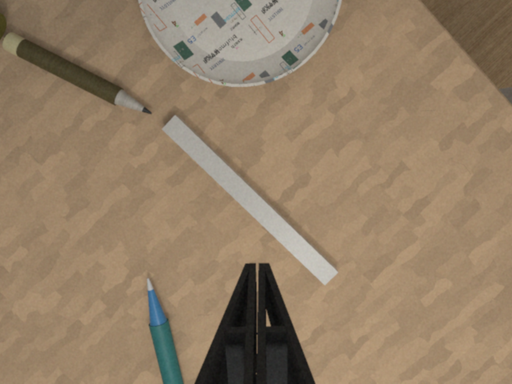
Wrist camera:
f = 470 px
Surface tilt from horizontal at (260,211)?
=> 0°
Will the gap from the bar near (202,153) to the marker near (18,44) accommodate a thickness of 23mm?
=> no
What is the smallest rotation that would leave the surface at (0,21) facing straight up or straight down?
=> 90°
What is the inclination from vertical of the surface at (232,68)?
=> 57°
